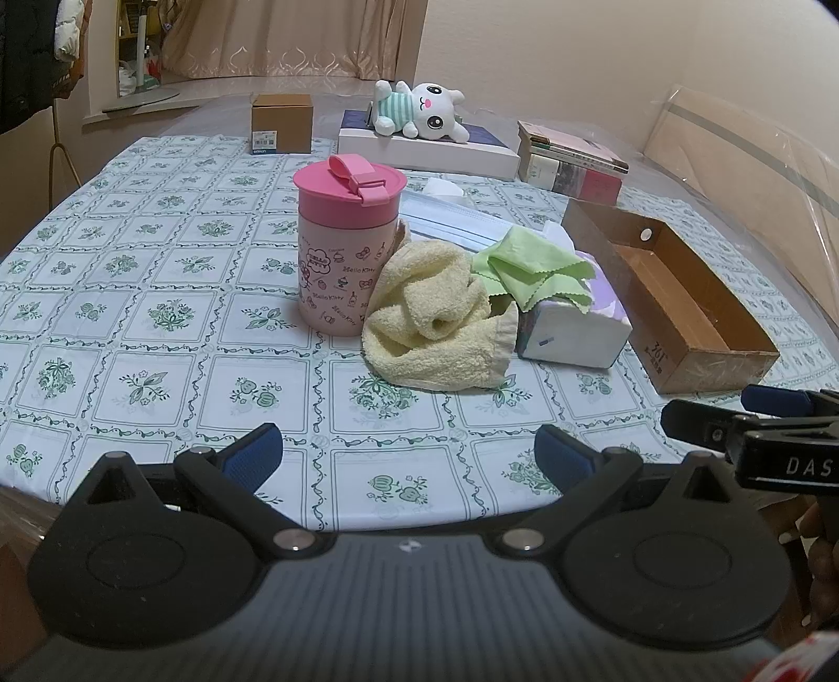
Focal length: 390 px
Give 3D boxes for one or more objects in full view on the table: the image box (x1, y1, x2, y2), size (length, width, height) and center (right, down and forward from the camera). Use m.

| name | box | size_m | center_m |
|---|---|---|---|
| yellow towel | [362, 240, 518, 390] | [0.120, 0.083, 0.082] | [0.017, -0.017, 0.315] |

